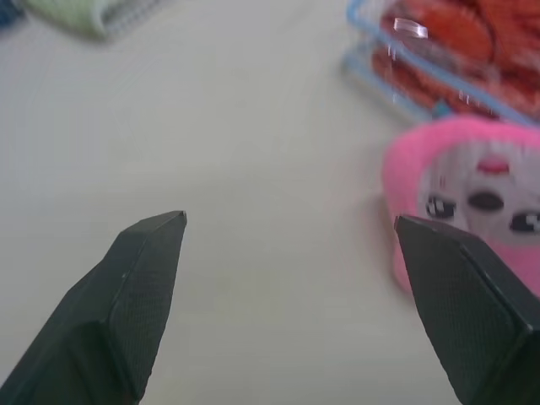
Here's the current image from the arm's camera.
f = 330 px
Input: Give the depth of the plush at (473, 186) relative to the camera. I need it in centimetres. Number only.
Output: 17.9
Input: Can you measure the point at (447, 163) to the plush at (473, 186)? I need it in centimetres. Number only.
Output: 1.8
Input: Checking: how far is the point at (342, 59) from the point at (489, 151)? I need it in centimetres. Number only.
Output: 16.7
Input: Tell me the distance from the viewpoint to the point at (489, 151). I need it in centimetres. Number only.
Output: 17.7
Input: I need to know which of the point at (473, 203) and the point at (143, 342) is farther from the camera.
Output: point at (473, 203)
